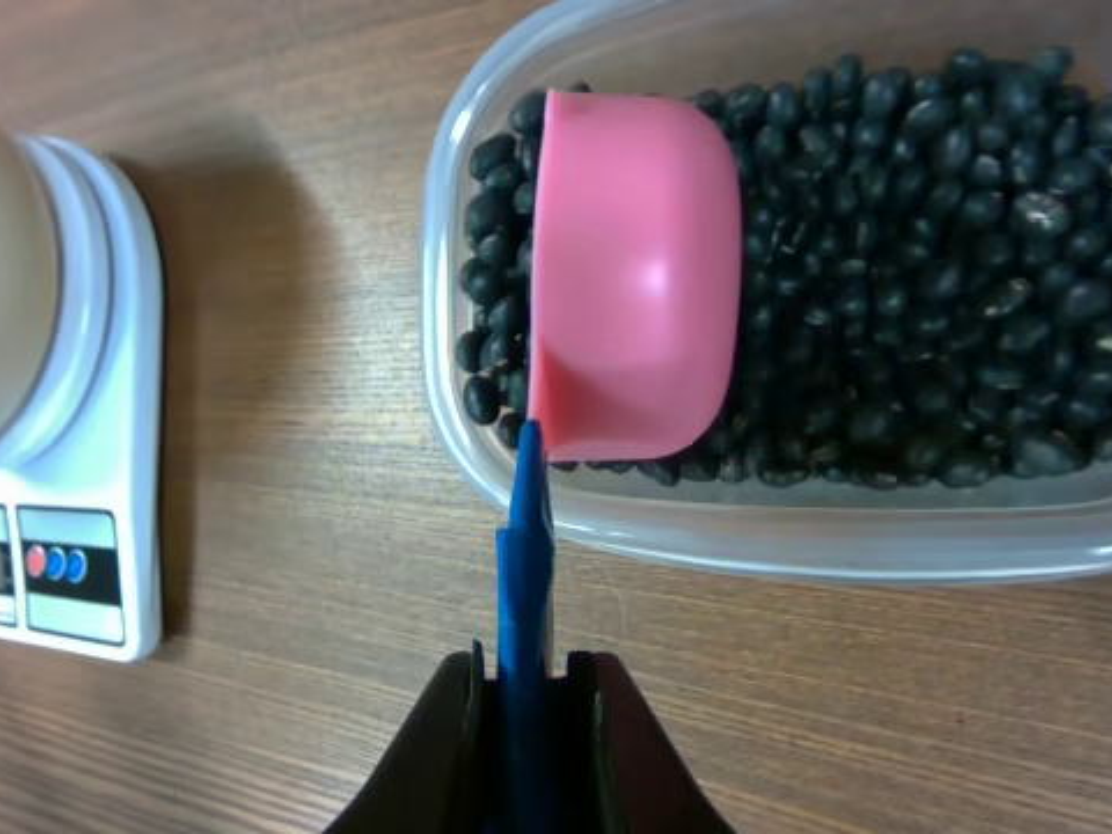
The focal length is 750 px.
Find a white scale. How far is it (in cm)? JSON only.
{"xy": [38, 510], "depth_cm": 31.3}
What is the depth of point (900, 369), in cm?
16.9
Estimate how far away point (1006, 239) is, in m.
0.16
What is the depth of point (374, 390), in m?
0.27
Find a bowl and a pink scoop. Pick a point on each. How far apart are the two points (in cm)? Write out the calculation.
Bowl: pixel (1103, 520), depth ≈ 11.5 cm
Pink scoop: pixel (633, 302), depth ≈ 12.7 cm
Difference in the image plane ≈ 7.9 cm
Depth difference = 12.7 - 11.5 = 1.2 cm
Distance = √(difference in the image plane² + depth difference²) = √(7.9² + 1.2²) = 8.0 cm
